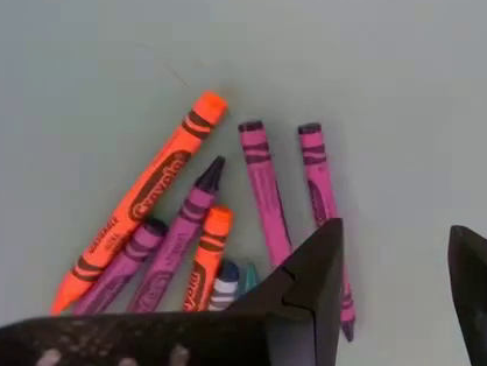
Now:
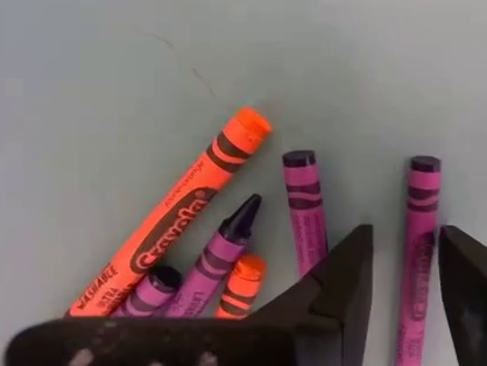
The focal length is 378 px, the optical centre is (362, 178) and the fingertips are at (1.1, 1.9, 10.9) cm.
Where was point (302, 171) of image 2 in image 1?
[254, 134]
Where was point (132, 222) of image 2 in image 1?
[129, 182]
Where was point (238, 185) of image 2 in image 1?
[206, 149]
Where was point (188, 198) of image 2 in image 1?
[169, 159]
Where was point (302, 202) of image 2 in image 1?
[255, 158]
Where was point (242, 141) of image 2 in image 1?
[208, 115]
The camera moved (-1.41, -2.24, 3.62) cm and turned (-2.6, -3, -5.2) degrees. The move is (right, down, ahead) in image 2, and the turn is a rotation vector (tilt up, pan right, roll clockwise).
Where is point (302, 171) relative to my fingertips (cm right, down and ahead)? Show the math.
In image 1: (254, 134)
Lens distortion: small
With the camera's turn undone = (254, 134) rotated by (2.6, 3, 5.2) degrees = (280, 109)
Disparity in y = 109 − 171 = -62 px
Pixels from centre = 109 − 178 = -69 px
Depth = (focal length × move down − pixels from centre × move ahead) ÷ disparity = (378 × (-2.24) − (-69) × 3.62) ÷ (-62) = (-846.72 − (-249.78)) ÷ (-62) = -596.94 ÷ (-62) = 9.6 cm
Right of the camera = (x − centre x) × depth ÷ focal length = (302 − 362) × 9.6 ÷ 378 = -1.5 cm
Down from the camera = (y − centre y) × depth ÷ focal length = (171 − 178) × 9.6 ÷ 378 = -0.2 cm
From the fingertips = (right, down, depth) − fingertips = (-1.5, -0.2, 9.6) − (1.1, 1.9, 10.9) = (-2.6, -2.1, -1.3) cm
Would closing now pinch that exact spot? no
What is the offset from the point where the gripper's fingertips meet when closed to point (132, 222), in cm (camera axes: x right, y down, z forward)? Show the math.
In image 1: (129, 182)
Lens distortion: small
With the camera's turn undone = (129, 182) rotated by (2.6, 3, 5.2) degrees = (156, 145)
Disparity in y = 145 − 222 = -77 px
Pixels from centre = 145 − 178 = -33 px
Depth = (focal length × move down − pixels from centre × move ahead) ÷ disparity = (378 × (-2.24) − (-33) × 3.62) ÷ (-77) = (-846.72 − (-119.46)) ÷ (-77) = -727.26 ÷ (-77) = 9.4 cm
Right of the camera = (x − centre x) × depth ÷ focal length = (132 − 362) × 9.4 ÷ 378 = -5.7 cm
Down from the camera = (y − centre y) × depth ÷ focal length = (222 − 178) × 9.4 ÷ 378 = 1.1 cm
From the fingertips = (right, down, depth) − fingertips = (-5.7, 1.1, 9.4) − (1.1, 1.9, 10.9) = (-6.8, -0.8, -1.5) cm
Would closing now pinch that exact spot? no
